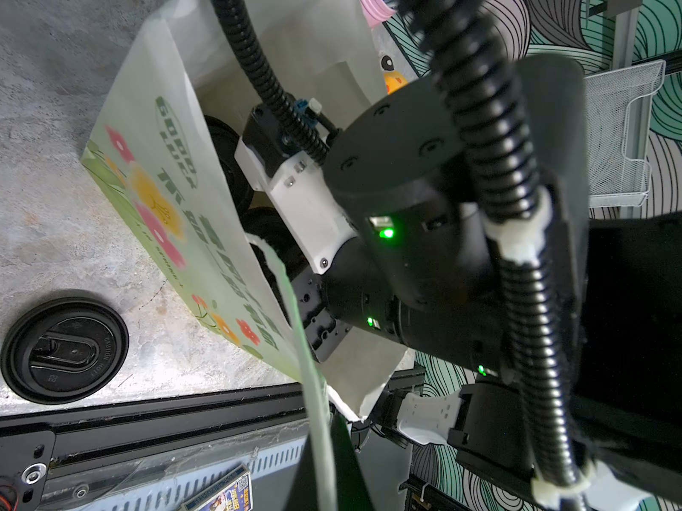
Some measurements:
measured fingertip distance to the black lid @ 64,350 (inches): 11.0
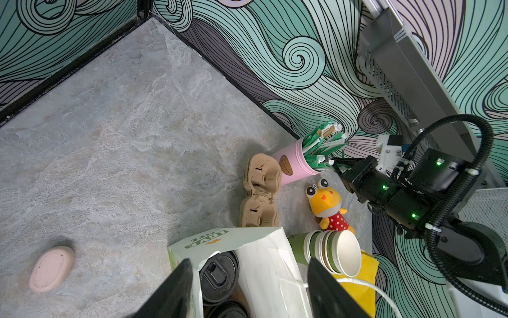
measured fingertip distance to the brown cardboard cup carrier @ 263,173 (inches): 17.1
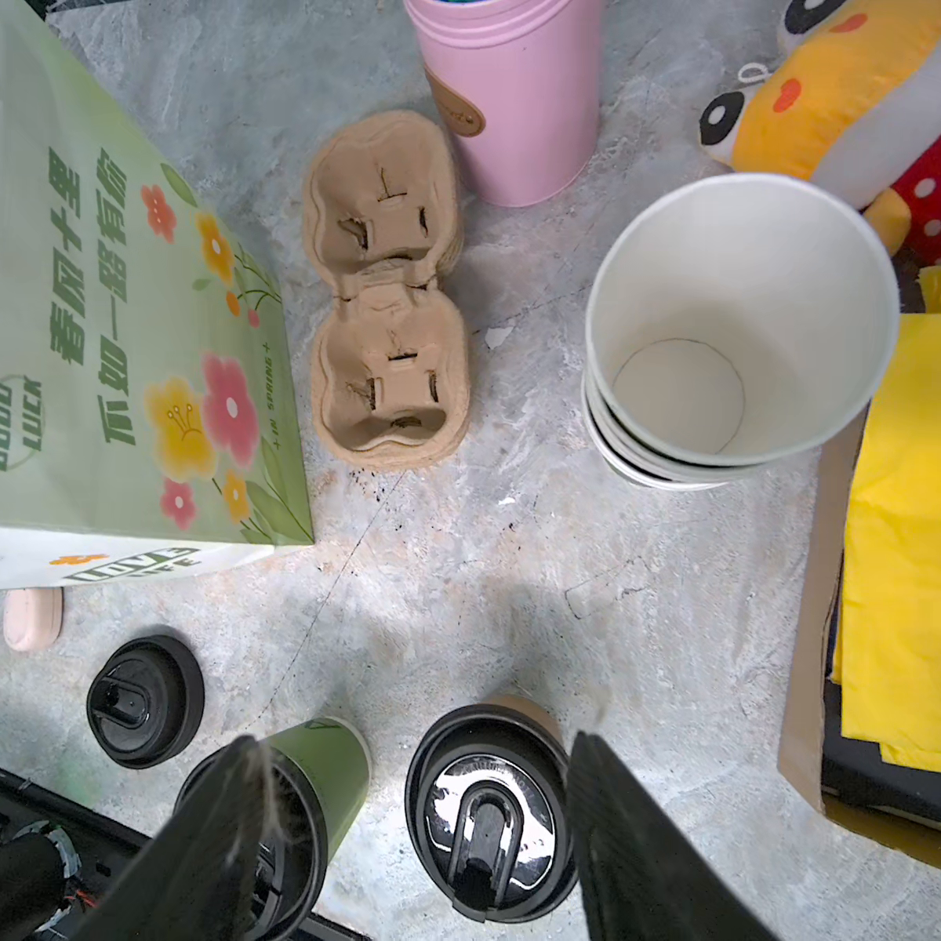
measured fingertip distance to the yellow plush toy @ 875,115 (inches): 14.1
